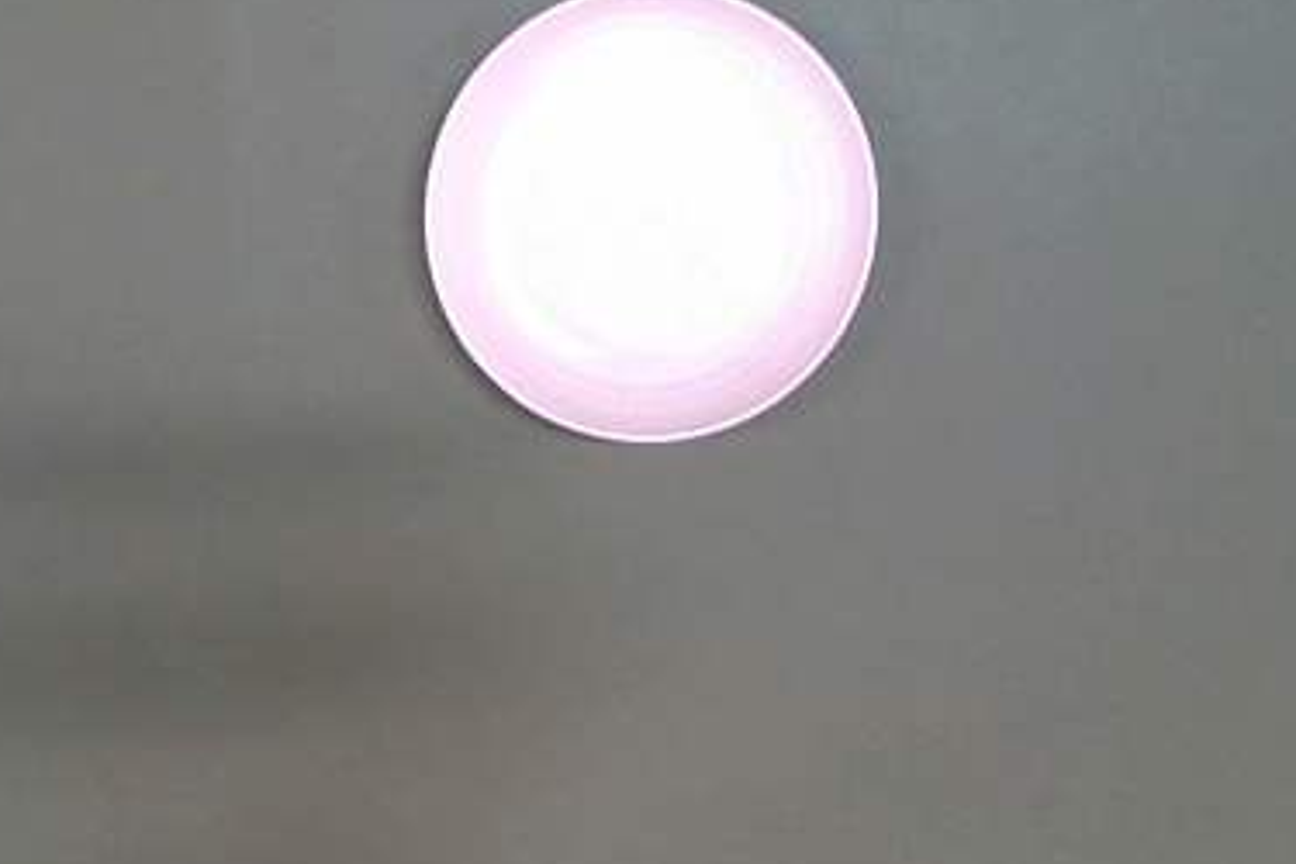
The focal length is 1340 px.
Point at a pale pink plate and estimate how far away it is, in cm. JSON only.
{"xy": [654, 209], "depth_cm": 59.9}
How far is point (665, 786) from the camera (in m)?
0.661
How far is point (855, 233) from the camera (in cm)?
58.9
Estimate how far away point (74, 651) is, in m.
0.650
